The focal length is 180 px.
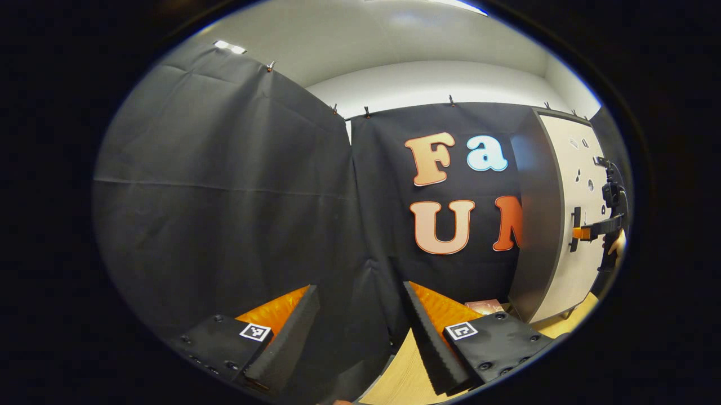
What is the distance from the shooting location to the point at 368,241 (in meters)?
1.009

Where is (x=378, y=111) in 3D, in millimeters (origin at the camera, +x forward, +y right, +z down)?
(1045, 129, -716)

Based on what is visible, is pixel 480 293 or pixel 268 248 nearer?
pixel 268 248

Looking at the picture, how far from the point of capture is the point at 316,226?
27.15 inches

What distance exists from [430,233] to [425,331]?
88.7 centimetres

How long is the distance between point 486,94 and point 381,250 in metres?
1.486

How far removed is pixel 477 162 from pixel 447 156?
0.172m

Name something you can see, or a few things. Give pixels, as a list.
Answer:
- light wooden tabletop (405, 377)
- cabinet (563, 225)

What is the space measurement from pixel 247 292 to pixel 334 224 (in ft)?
1.671

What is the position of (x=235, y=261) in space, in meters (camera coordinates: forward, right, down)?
(0.355, -0.313, 0.160)

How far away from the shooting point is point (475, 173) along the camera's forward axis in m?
0.771

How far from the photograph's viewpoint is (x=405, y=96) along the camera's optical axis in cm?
109.2

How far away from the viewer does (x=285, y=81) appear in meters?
0.519

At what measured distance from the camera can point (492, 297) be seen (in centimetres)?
65.5

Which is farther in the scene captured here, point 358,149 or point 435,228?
point 358,149

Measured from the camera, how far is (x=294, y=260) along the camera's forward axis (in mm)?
554

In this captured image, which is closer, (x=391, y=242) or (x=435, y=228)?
(x=435, y=228)

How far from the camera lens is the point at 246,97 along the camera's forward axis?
372 millimetres
